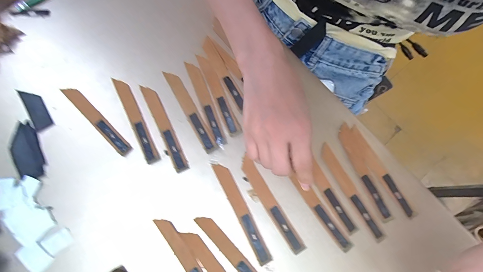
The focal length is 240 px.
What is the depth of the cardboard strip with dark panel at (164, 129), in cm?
31.3
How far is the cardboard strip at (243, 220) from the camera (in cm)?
28.5
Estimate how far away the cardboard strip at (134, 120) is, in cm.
31.4
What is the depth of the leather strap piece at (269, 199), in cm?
29.1
